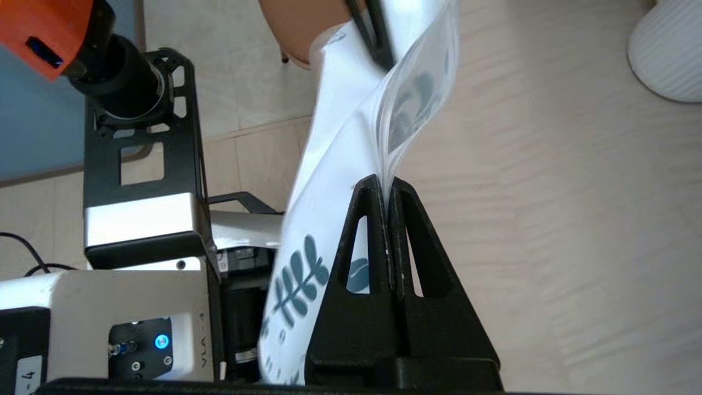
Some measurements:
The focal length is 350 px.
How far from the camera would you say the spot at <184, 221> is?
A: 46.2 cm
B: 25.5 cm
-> A
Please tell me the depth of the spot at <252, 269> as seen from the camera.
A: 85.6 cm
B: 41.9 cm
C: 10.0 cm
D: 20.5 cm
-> A
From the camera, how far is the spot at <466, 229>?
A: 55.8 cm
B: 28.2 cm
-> B
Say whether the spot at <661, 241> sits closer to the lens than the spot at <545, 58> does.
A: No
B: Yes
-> B
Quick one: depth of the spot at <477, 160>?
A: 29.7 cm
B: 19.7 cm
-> A
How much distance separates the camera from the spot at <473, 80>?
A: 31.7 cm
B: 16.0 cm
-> A
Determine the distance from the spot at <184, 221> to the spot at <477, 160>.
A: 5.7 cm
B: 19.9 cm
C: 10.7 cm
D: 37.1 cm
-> D
